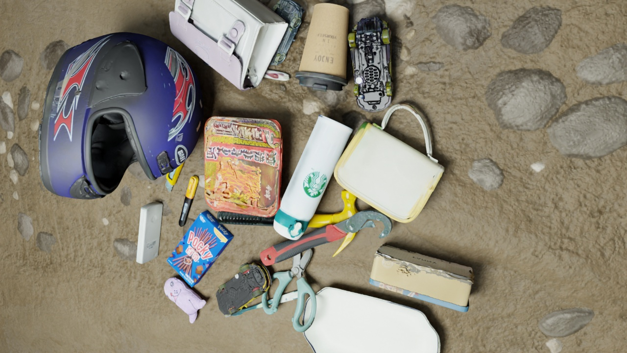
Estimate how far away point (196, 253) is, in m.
0.964
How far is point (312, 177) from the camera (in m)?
0.770
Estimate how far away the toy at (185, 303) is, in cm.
100.9
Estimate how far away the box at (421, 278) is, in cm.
77.5
